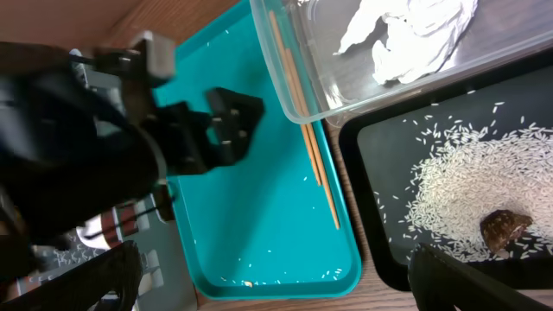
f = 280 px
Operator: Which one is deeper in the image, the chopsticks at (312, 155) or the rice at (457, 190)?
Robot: The chopsticks.
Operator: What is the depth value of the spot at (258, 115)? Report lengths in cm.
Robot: Roughly 28.5 centimetres.
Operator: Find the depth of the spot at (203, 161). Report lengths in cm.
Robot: Roughly 24.3 centimetres.
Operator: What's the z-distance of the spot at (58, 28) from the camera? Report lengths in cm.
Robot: Roughly 54.3 centimetres.
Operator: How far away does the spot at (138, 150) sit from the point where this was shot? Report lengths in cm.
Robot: Roughly 21.9 centimetres.
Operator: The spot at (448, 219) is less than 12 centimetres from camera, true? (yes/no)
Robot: No.
